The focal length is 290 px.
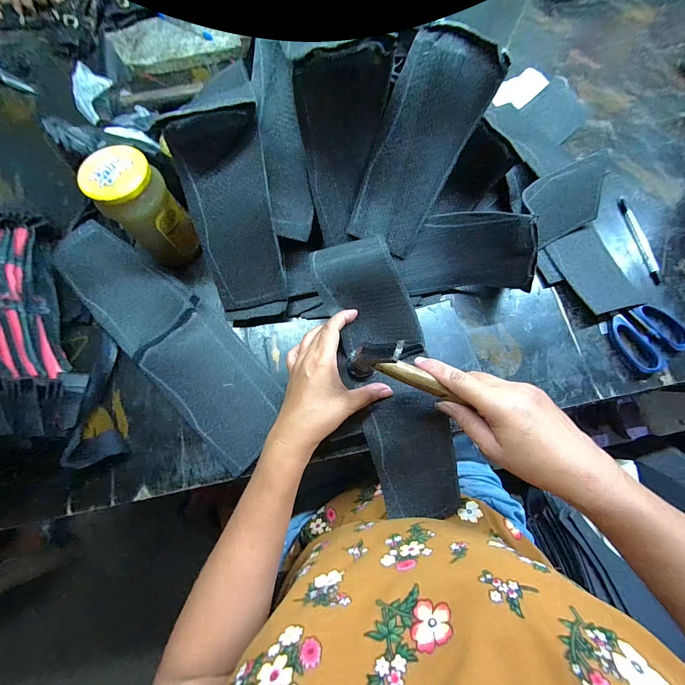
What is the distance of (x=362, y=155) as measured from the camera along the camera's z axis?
1.104ft

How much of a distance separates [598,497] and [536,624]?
0.362 feet

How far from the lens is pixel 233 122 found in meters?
0.28

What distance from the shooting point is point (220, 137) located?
0.29m

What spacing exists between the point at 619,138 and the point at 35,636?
6.548 ft

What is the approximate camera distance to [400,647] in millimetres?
181

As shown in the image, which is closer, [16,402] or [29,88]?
[16,402]

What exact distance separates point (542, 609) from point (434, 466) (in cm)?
15.9

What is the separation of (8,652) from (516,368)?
1684 millimetres

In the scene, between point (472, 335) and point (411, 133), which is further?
point (472, 335)

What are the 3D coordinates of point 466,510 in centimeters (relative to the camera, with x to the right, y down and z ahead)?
(15.2, 20.6, 35.9)

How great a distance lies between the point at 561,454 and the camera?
0.23m

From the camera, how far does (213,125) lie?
0.28 m

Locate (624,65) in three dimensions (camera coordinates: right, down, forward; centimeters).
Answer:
(51.1, -50.3, 53.2)

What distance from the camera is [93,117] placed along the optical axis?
48.6cm

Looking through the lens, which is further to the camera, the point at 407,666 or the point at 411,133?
the point at 411,133

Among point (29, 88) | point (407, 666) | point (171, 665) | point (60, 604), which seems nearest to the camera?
point (407, 666)

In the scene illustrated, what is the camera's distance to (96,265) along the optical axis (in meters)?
0.40

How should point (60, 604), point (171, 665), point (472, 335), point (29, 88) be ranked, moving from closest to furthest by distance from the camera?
1. point (171, 665)
2. point (472, 335)
3. point (29, 88)
4. point (60, 604)

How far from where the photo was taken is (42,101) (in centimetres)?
52.2

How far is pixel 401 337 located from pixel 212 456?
266 mm

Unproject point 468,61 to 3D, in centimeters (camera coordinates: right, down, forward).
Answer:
(12.2, -27.2, 28.5)

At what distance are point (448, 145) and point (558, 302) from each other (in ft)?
0.83
